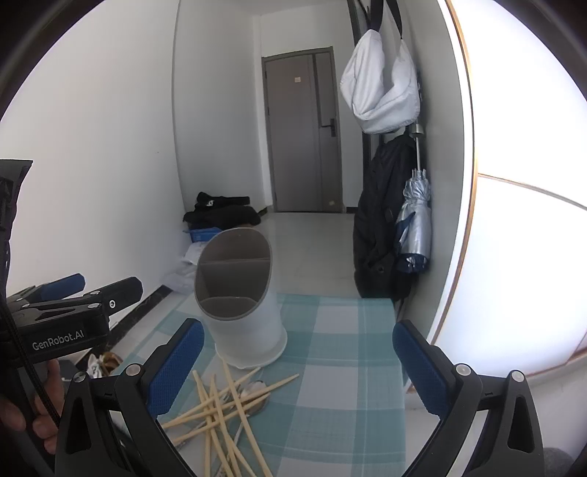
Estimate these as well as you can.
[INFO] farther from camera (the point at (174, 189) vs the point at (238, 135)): The point at (238, 135)
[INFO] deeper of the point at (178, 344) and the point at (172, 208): The point at (172, 208)
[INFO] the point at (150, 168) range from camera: 102.1 cm
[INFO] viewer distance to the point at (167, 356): 7.1 cm
